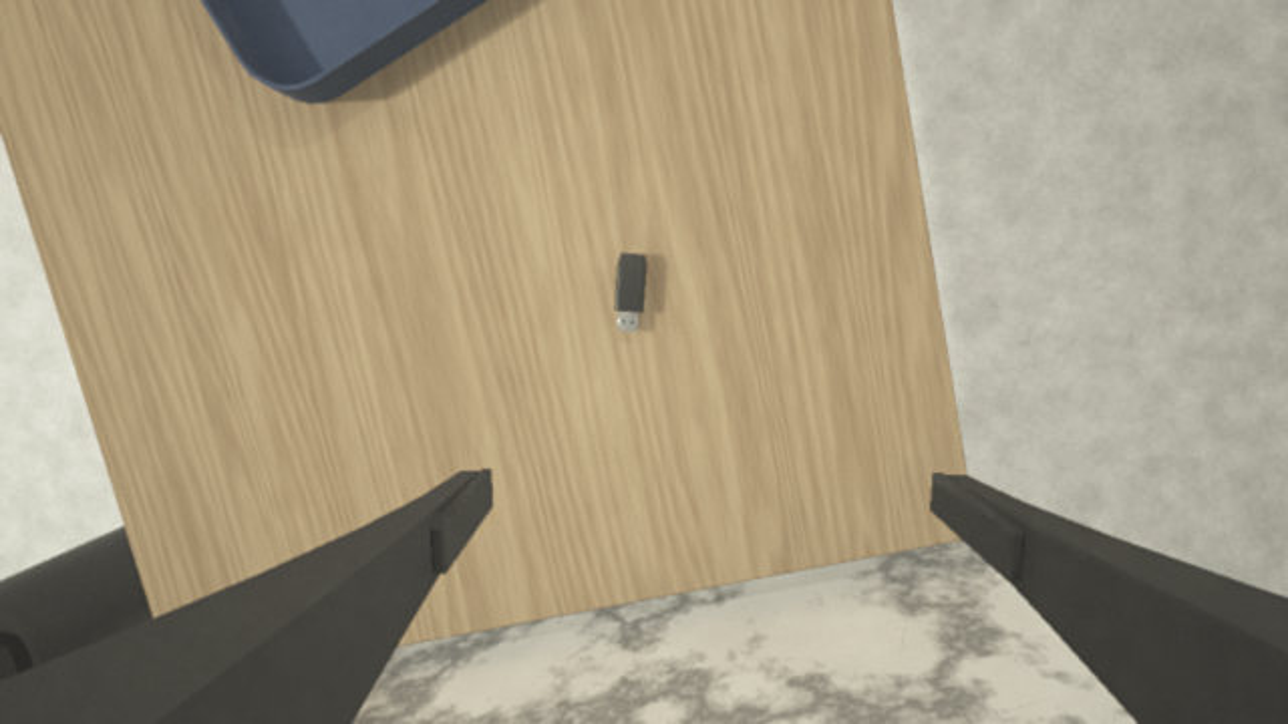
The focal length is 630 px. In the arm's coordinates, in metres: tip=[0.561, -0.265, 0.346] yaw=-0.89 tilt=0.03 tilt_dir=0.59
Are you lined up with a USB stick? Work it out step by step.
USB stick: pixel (630, 290)
Spot straight below the gripper: (675, 354)
Offset right in the image ≈ -0.028 m
Offset up in the image ≈ 0.039 m
Image right, in the arm's axes = (cos(yaw), sin(yaw)) = (cos(-0.89), sin(-0.89)) = (0.629, -0.777)
Image up, in the arm's axes = (-sin(yaw), cos(yaw)) = (0.777, 0.629)
Move = offset right × image right + offset up × image up = -0.028 × (0.629, -0.777) + 0.039 × (0.777, 0.629) = (0.013, 0.046) m
New position = tip + move = (0.561, -0.265) + (0.013, 0.046) = (0.574, -0.219) m
Distance to move = √(0.013² + 0.046²) = 0.048 m
Lined up (within 0.02 m)? 0.048 ≥ 0.02, so no
